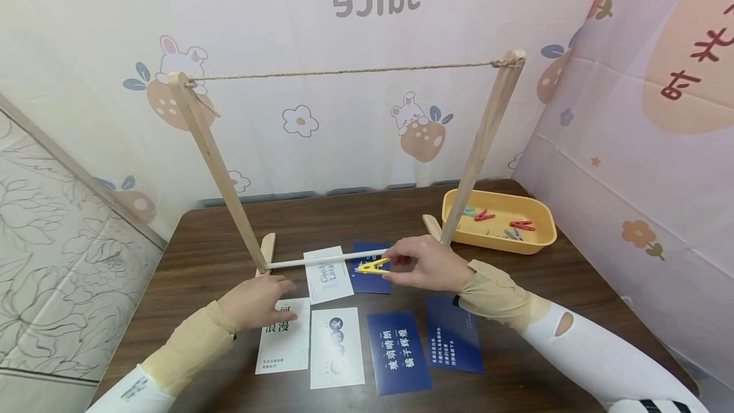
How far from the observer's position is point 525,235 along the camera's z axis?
651 mm

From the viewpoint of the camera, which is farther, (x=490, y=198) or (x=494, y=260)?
(x=490, y=198)

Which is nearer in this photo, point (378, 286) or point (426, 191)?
point (378, 286)

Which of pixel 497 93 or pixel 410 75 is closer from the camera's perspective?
pixel 497 93

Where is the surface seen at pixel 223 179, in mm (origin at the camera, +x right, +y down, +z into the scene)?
(-207, -48, 413)

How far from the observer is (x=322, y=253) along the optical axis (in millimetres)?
652

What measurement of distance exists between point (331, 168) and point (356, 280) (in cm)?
34.2

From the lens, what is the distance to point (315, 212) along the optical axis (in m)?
0.751

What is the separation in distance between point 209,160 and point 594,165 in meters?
0.703

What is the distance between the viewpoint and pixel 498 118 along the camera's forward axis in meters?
0.350

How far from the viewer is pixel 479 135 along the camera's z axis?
0.387 m

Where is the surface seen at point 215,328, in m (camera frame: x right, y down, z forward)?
(-0.195, 0.186, 0.368)

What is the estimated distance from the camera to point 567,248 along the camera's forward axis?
0.633 meters

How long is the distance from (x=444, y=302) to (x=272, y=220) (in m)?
0.488

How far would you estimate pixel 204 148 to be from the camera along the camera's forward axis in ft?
1.154

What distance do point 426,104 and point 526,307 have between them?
51.6 centimetres

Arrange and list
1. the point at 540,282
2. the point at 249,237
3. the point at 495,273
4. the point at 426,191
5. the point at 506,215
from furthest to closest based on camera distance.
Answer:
the point at 426,191 → the point at 506,215 → the point at 540,282 → the point at 249,237 → the point at 495,273

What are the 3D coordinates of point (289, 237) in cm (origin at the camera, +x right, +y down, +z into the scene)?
(-17.8, 8.9, 69.9)

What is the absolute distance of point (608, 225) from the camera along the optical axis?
534mm

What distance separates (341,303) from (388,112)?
494 millimetres

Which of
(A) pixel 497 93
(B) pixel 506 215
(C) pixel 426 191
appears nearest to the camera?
(A) pixel 497 93

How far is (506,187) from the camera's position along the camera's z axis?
84.9 centimetres

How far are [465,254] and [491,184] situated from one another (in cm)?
36.4
